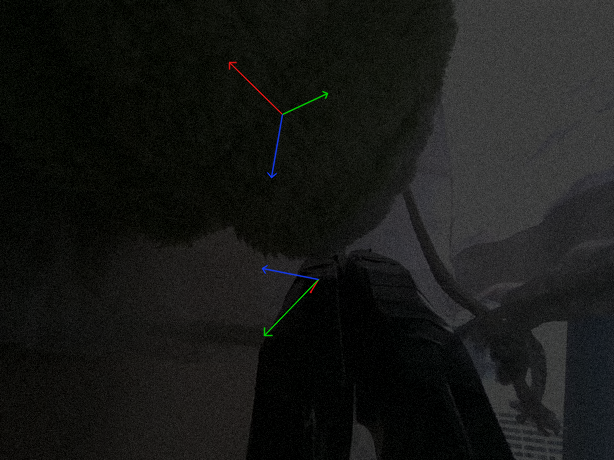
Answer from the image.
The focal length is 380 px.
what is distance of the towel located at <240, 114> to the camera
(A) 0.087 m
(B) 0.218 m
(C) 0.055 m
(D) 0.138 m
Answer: (C)
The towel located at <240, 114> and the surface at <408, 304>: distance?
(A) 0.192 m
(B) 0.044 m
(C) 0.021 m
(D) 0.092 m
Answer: (B)
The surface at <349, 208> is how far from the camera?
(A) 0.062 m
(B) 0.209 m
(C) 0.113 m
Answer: (A)
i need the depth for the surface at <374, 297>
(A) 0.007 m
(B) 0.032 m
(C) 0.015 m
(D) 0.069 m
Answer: (D)
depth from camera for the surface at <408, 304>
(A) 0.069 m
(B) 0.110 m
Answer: (A)
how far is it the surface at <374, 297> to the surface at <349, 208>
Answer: 0.018 m
